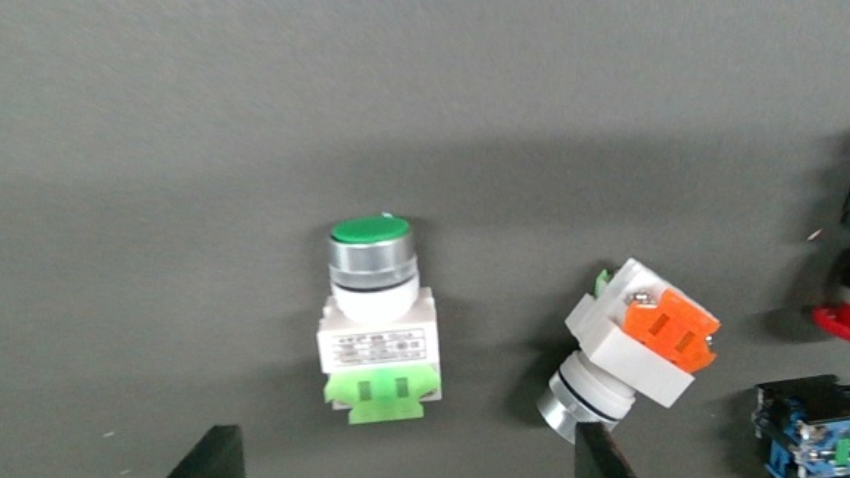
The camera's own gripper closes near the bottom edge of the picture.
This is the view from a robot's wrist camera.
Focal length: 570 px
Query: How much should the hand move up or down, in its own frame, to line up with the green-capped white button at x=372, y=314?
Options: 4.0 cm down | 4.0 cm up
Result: 4.0 cm up
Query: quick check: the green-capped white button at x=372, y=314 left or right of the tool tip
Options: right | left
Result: left
